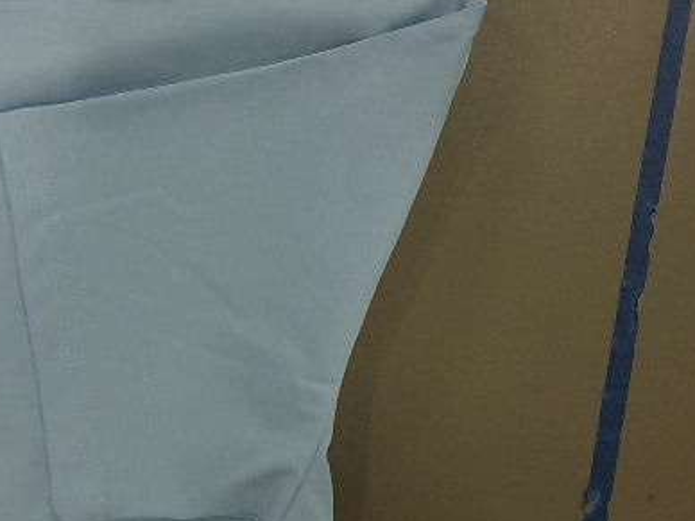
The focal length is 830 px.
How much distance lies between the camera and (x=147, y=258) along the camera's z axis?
1.167ft

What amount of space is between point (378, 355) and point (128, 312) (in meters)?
0.11

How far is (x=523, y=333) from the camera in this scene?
1.167 feet

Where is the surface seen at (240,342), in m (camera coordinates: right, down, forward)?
(-0.045, 0.035, 0.351)

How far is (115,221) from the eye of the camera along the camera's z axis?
0.36 metres

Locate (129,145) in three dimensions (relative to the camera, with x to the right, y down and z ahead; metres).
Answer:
(-0.095, -0.050, 0.360)

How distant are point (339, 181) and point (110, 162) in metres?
0.10

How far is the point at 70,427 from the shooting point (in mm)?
350

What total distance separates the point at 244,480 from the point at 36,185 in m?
0.15

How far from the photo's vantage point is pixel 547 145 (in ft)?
1.18

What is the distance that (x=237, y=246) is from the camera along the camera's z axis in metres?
0.35

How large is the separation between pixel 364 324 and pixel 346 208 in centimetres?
5.1

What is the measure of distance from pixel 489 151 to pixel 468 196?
0.072ft

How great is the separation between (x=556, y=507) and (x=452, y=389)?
6.4 cm

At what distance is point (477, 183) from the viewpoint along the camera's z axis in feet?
1.18

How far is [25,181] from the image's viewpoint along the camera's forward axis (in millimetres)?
359

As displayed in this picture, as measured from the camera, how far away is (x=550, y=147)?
359mm

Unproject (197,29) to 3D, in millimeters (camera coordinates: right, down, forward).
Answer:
(-66, -103, 363)
